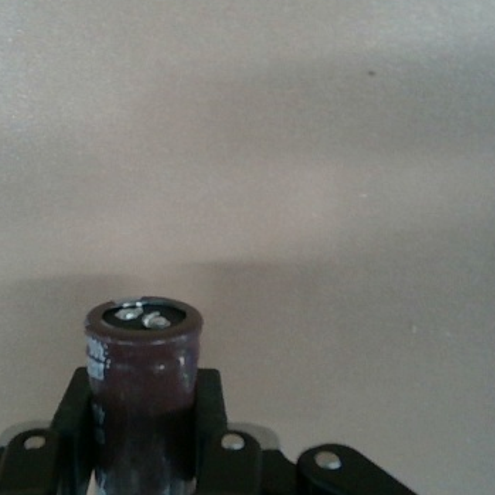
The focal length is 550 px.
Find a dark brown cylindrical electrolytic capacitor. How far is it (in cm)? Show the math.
Location: (142, 339)
Opposite edges: (95, 421), (192, 421)
Size in the image = 192 − 95 = 97 px
Real size ≈ 2.3 cm
Distance = focal length × real size ÷ size in the image = 550 × 2.3 ÷ 97 = 13.0 cm
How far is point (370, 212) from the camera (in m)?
0.186
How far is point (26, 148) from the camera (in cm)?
18.7
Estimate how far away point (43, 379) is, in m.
0.206
